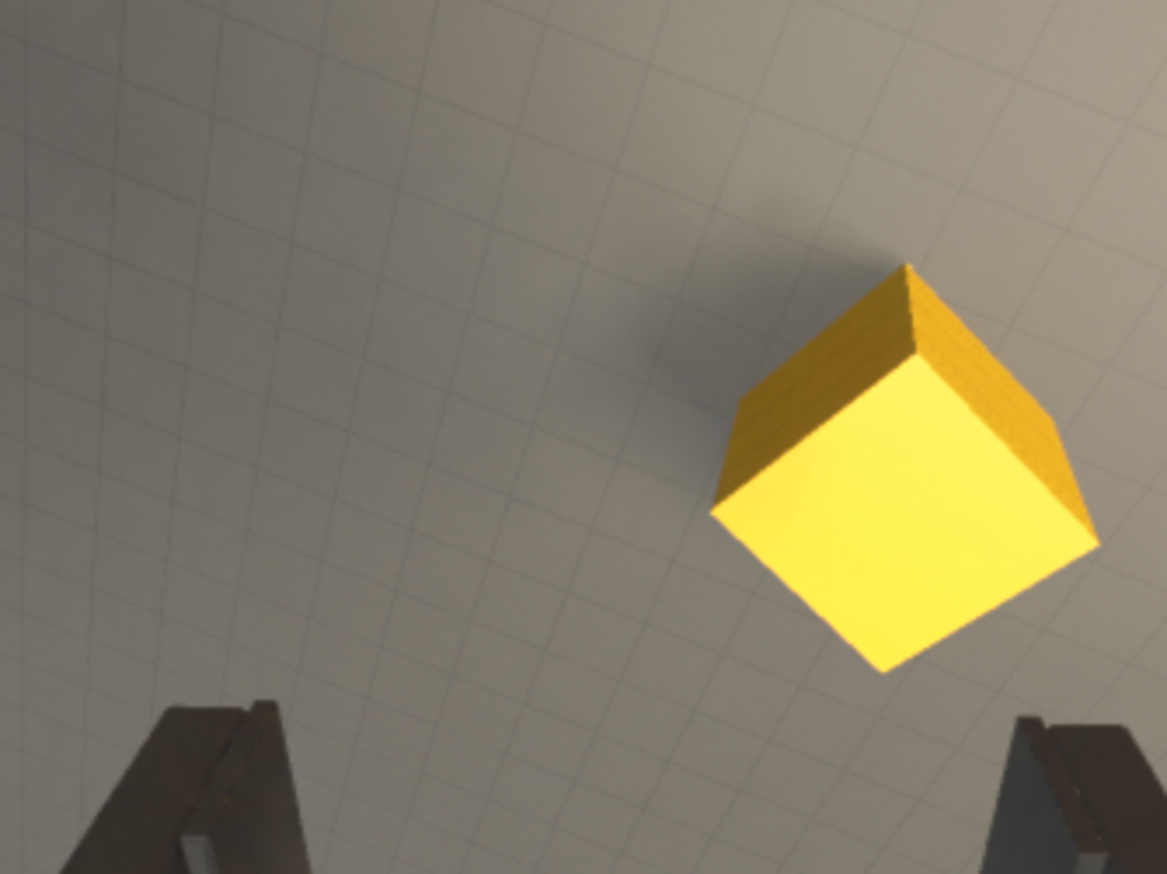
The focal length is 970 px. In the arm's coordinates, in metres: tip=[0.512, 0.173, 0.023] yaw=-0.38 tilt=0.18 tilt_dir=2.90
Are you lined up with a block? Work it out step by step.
Block: pixel (900, 475)
Spot straight below the gripper: (749, 373)
Gap right in the picture ≈ 0.026 m
Gap up in the picture ≈ 0.005 m, ignoring height (the point only appears below the landing spot because of the viewpoint)
Picture right, in the arm's axes = (cos(yaw), sin(yaw)) = (cos(-0.38), sin(-0.38)) = (0.929, -0.371)
Picture up, in the arm's axes = (-sin(yaw), cos(yaw)) = (0.371, 0.929)
Move = gap right × picture right + gap up × picture up = 0.026 × (0.929, -0.371) + 0.005 × (0.371, 0.929) = (0.026, -0.005) m
Target = tip + move = (0.512, 0.173) + (0.026, -0.005) = (0.538, 0.168) m
Distance to move = √(0.026² + (-0.005)²) = 0.026 m
Lined up (within 0.02 m)? 0.026 ≥ 0.02, so no
